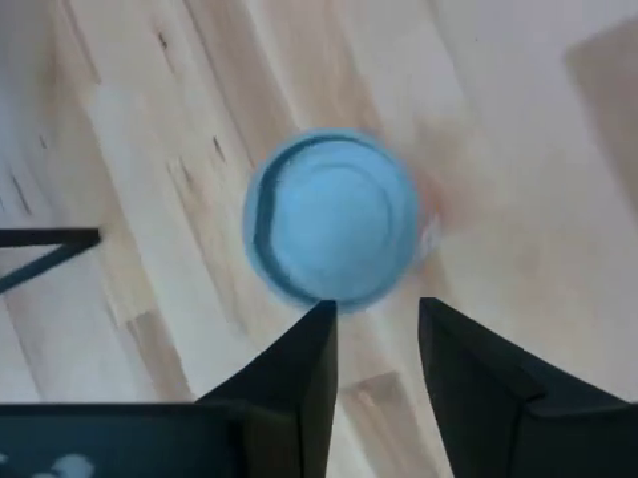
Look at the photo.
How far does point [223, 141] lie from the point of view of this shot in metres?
0.249m, roughly.

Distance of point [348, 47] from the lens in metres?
Maybe 0.220m.

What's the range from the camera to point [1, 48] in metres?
0.306m or so.

